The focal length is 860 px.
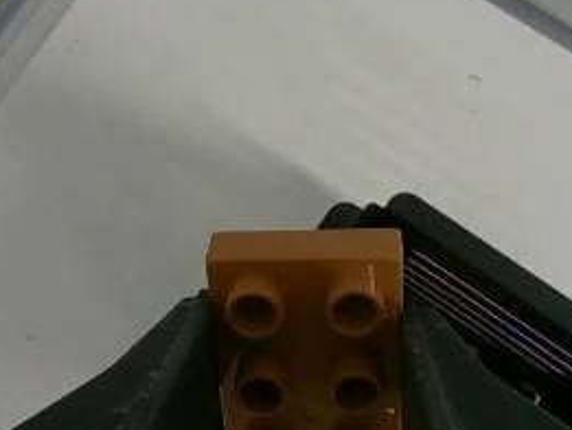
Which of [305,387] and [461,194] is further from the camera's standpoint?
[461,194]

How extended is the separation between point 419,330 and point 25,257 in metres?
0.18

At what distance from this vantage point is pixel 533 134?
0.921 feet

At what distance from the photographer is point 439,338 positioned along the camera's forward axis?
0.406 feet

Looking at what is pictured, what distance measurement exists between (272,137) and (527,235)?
0.292 ft

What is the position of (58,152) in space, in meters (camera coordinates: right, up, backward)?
(-0.073, 0.020, -0.284)

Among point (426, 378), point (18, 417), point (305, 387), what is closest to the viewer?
point (426, 378)

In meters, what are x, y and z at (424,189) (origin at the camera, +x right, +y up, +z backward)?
(0.045, 0.008, -0.279)

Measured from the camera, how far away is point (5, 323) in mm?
274

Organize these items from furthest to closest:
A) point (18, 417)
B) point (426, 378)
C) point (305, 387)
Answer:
point (18, 417)
point (305, 387)
point (426, 378)

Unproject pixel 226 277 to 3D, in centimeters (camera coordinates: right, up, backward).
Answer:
(-0.9, -1.0, -14.1)

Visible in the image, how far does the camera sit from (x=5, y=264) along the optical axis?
0.911 feet

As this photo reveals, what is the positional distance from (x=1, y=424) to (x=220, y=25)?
0.475ft

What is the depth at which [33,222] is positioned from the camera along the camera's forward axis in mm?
280

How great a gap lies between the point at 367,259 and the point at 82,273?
0.16 m

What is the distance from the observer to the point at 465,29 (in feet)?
0.95

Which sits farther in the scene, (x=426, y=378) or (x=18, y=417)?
(x=18, y=417)

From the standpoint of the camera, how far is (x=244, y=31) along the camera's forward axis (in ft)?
0.95

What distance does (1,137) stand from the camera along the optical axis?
285 mm

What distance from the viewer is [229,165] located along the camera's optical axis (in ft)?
0.92

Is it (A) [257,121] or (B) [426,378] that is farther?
(A) [257,121]

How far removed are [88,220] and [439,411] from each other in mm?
202

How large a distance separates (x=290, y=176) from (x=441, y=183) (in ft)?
0.16
